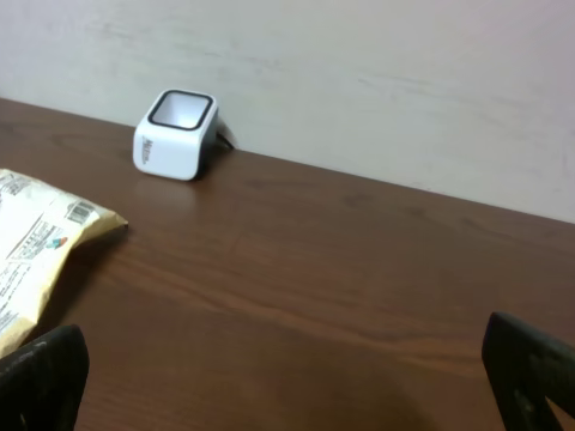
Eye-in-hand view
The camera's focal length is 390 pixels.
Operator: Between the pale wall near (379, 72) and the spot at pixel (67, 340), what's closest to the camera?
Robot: The spot at pixel (67, 340)
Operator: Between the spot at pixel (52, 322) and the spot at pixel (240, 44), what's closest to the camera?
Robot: The spot at pixel (52, 322)
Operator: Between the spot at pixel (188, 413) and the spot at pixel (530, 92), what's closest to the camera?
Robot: The spot at pixel (188, 413)
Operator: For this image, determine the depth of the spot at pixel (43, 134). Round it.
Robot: 57 cm
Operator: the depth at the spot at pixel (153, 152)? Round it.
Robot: 50 cm
